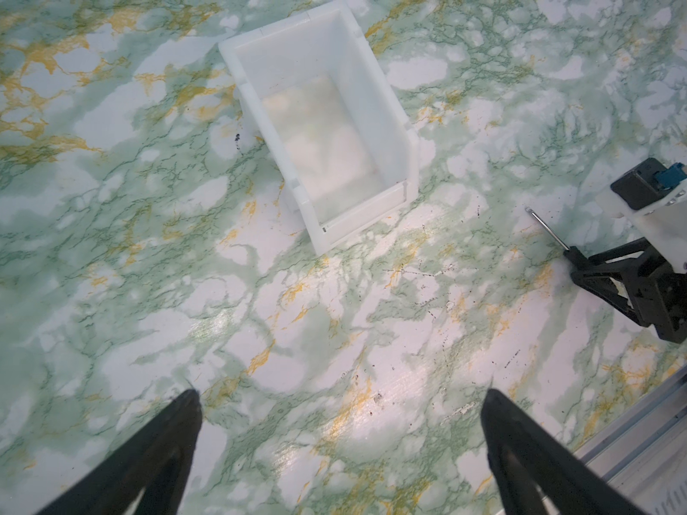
Would the bin at column 373, row 116 make it through a 30 centimeters-wide passage? Reply YES or NO. YES
